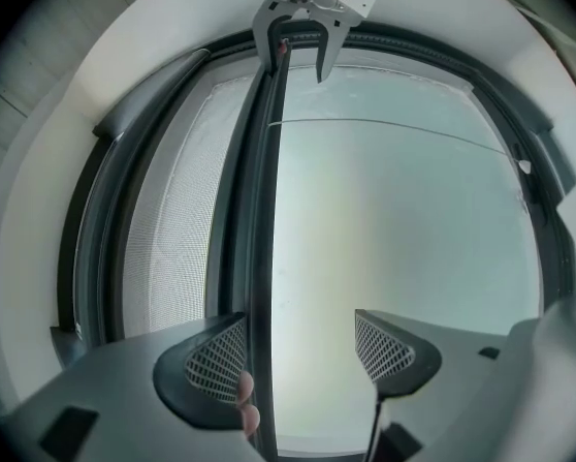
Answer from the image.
**At what distance from the camera does the surface at (x=323, y=110) appear in mm?**
233 millimetres

**So how far away from us is the surface at (x=209, y=170) in this picture in mm?**
241 millimetres

**What's the as-the-crow-flies distance from the surface at (x=323, y=110) to the surface at (x=358, y=259) in mm?**
257 millimetres

